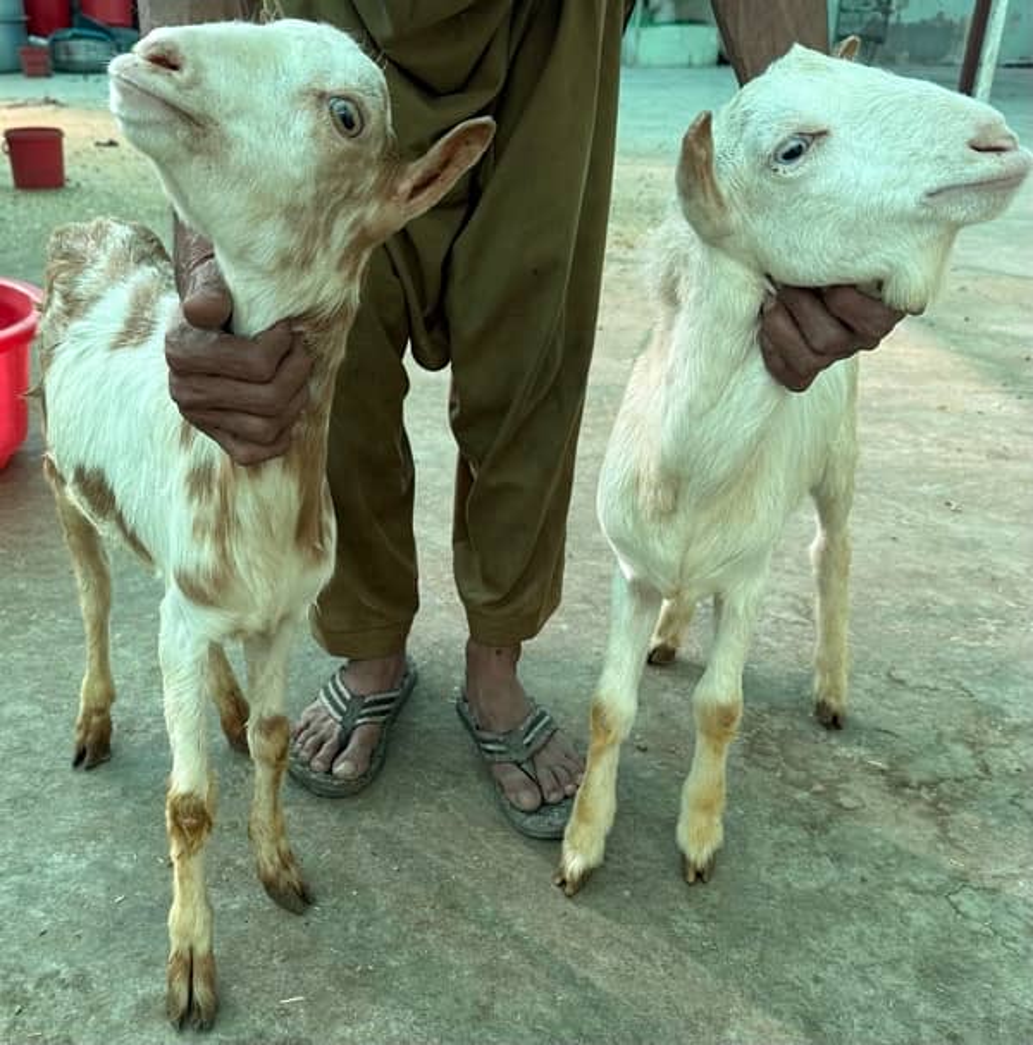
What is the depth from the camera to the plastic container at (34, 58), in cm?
1146.9
